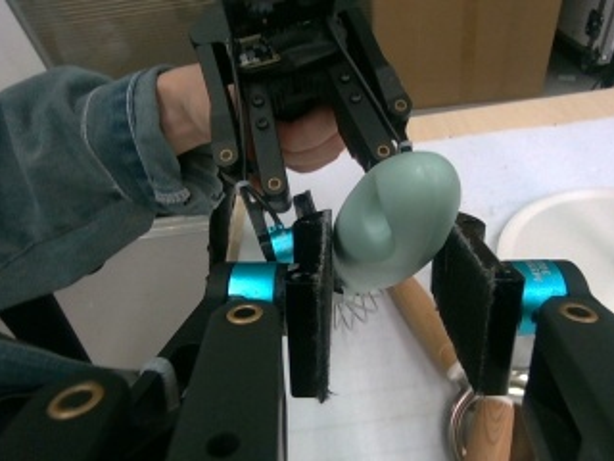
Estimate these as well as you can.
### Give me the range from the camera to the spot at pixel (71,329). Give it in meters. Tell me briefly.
0.507 m.

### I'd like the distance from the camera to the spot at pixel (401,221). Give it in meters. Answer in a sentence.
It's 0.089 m away.

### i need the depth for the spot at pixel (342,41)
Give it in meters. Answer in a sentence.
That's 0.181 m.

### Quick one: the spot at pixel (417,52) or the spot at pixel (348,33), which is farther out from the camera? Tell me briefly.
the spot at pixel (417,52)

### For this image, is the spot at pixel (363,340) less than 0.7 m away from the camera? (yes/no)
yes

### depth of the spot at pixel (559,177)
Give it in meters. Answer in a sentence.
The spot at pixel (559,177) sits about 0.407 m away.

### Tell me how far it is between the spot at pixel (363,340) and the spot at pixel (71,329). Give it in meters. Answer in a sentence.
They're about 0.374 m apart.

